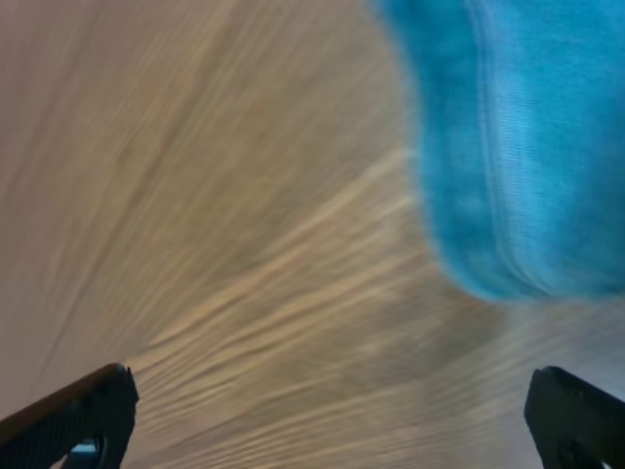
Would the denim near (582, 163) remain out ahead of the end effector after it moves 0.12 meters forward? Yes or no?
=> No
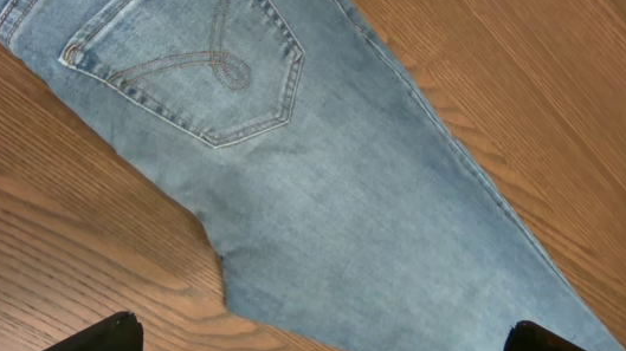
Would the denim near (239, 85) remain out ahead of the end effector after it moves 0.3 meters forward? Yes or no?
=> No
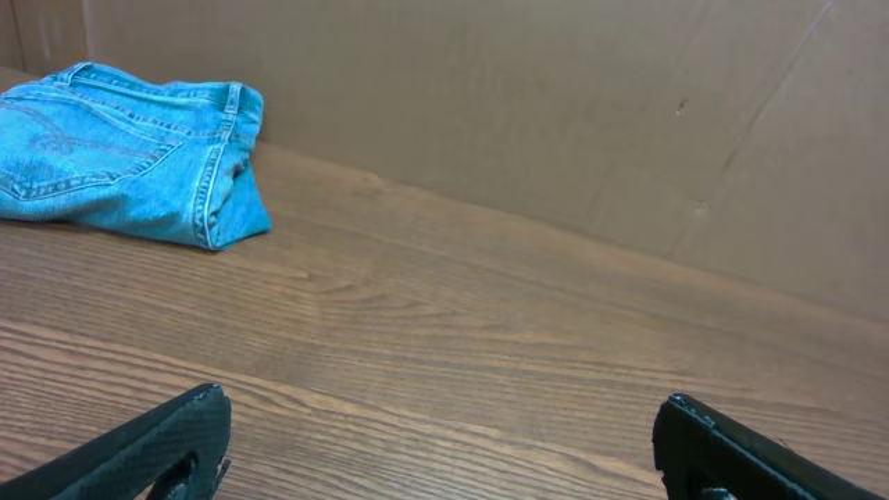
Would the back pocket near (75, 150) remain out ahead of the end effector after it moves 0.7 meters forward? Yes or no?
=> No
